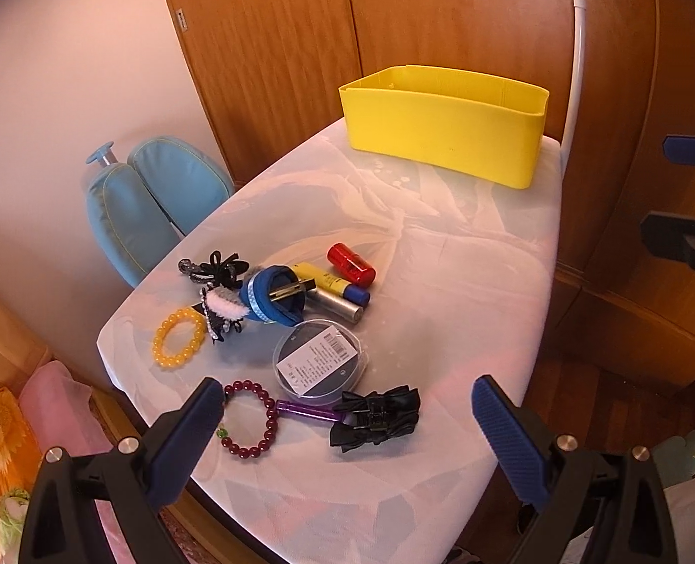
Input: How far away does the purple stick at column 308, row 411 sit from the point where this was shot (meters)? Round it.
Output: 0.23 m
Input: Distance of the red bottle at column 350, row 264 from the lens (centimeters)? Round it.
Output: 31 cm
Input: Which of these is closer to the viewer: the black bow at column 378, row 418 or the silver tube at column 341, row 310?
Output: The black bow
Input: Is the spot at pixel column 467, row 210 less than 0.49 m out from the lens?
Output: Yes
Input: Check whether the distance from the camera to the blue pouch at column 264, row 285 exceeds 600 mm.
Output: No
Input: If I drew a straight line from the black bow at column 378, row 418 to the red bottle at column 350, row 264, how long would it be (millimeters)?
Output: 158 mm
